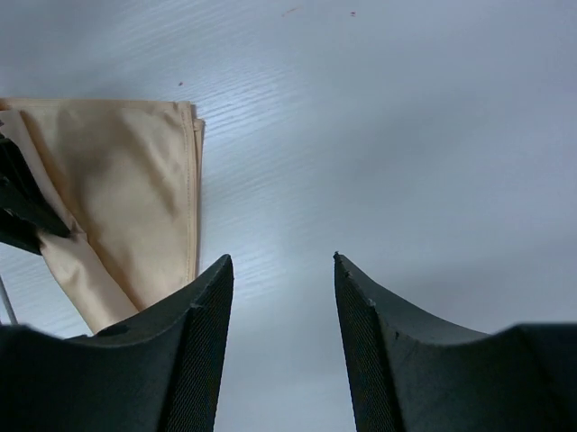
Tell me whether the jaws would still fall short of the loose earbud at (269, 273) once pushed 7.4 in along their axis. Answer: I can't spot any loose earbud.
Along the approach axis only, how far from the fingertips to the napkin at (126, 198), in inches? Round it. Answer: 4 in
